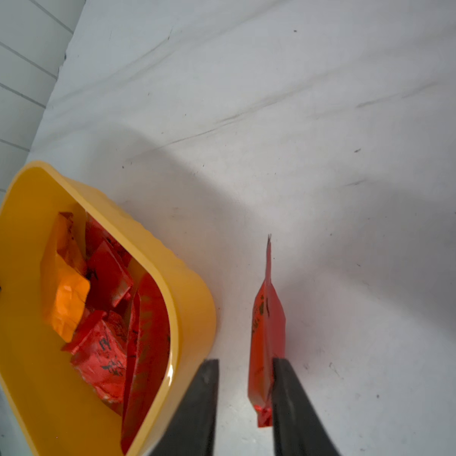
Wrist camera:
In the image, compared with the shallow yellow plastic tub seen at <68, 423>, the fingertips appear higher.
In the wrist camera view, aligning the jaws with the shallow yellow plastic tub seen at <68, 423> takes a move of 5.7in left and 5.3in down.
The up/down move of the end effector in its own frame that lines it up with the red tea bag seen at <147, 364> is 3.1in down.
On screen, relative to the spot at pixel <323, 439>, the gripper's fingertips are higher.
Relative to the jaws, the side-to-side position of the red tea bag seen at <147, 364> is 2.9in left.
